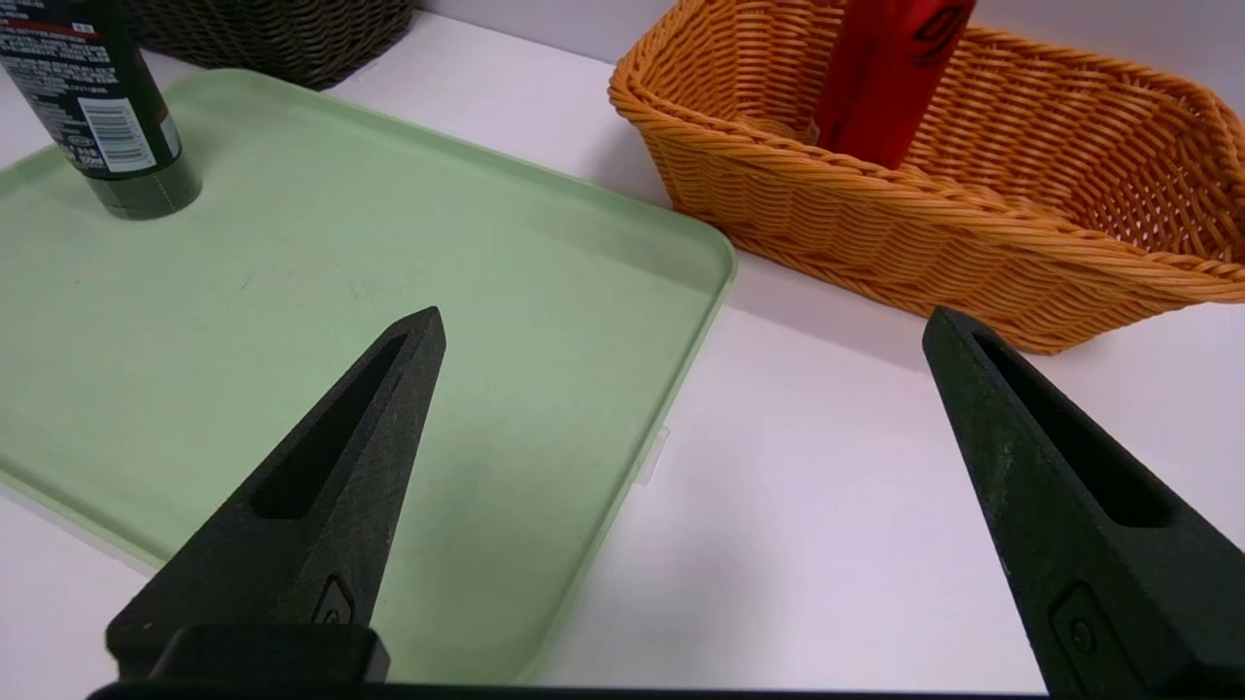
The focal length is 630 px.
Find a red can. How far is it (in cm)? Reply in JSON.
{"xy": [901, 35], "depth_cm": 28.8}
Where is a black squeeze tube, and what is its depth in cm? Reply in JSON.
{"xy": [71, 56], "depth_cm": 27.9}
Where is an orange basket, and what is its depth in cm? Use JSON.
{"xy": [1035, 188], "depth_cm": 38.6}
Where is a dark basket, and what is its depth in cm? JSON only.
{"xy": [300, 40], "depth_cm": 39.7}
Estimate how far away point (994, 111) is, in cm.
37.6
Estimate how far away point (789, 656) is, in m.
0.22
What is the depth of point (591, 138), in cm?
41.9
